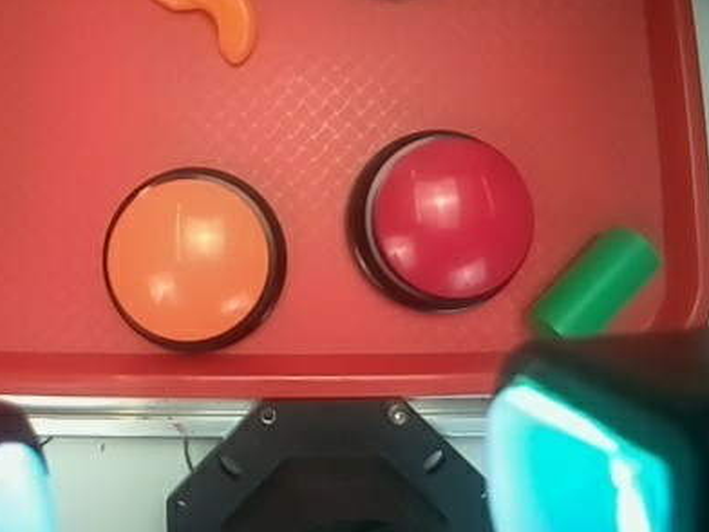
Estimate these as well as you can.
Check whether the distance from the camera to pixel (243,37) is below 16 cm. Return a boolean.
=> False
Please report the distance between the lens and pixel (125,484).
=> 27.5 cm
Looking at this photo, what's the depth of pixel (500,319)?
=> 30.2 cm
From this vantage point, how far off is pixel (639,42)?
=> 31.7 cm
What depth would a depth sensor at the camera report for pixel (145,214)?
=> 24.6 cm
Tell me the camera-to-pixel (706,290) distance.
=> 30.5 cm
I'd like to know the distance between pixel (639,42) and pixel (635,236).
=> 10.6 cm
